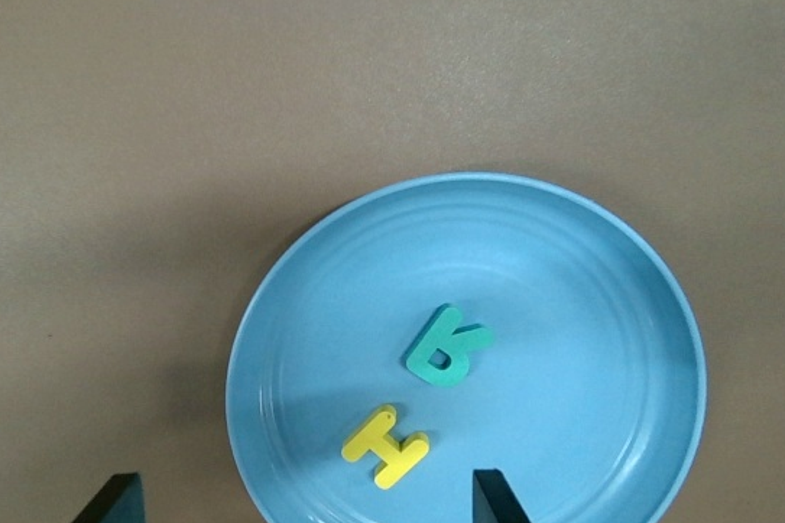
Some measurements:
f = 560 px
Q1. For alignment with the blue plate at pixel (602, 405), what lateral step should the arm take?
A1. right by 125 mm

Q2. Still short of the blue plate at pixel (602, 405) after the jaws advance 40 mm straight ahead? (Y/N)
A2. Y

